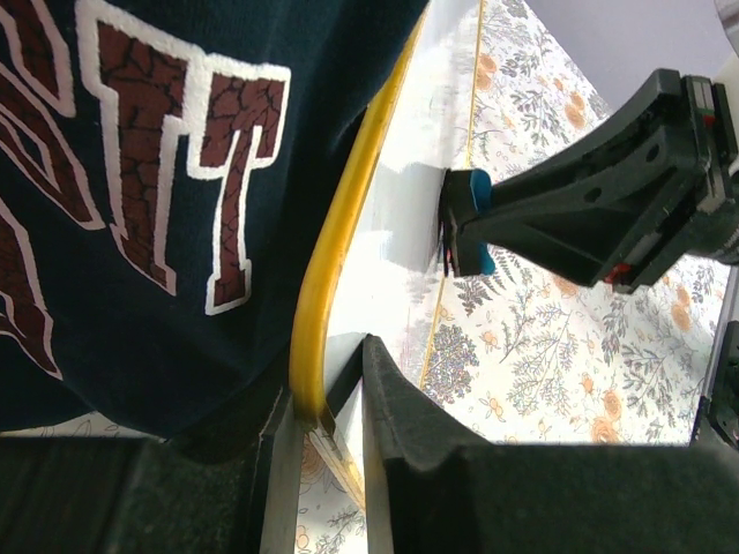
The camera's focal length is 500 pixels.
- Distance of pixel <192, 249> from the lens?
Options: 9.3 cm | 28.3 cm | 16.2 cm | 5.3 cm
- 9.3 cm
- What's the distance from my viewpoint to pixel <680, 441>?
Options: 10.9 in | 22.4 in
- 22.4 in
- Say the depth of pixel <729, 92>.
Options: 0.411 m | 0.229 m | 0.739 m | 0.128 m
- 0.229 m
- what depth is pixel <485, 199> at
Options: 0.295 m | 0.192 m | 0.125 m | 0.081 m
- 0.295 m
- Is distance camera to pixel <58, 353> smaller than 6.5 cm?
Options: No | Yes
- No
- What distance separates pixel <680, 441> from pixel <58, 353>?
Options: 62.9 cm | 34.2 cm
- 62.9 cm
